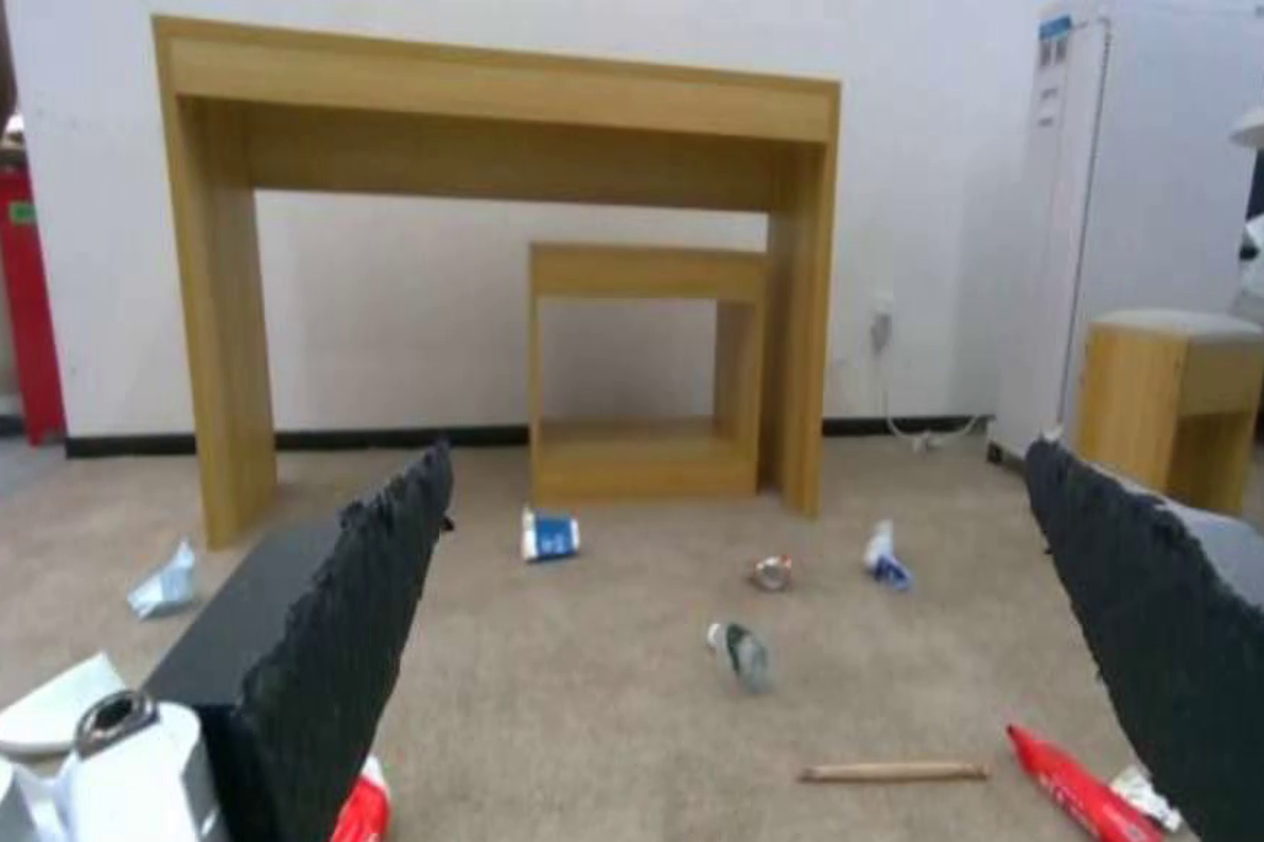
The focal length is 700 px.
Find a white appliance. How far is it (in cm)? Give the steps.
Position in the image: (1136, 176)
Endpoints: (1022, 213), (1240, 240)
Size in pixels = √((1240 − 1022)² + (240 − 213)²) = 220 px
Actual size ≈ 58.0 cm
Distance = focal length × actual size ÷ size in pixels = 700 × 58.0 ÷ 220 = 184.5 cm
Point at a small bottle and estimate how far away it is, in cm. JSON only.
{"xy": [735, 644], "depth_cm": 107.4}
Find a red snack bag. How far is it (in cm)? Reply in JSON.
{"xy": [1132, 841], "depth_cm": 78.2}
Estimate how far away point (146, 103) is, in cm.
177.4
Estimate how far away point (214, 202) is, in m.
1.417
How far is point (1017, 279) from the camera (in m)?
2.055
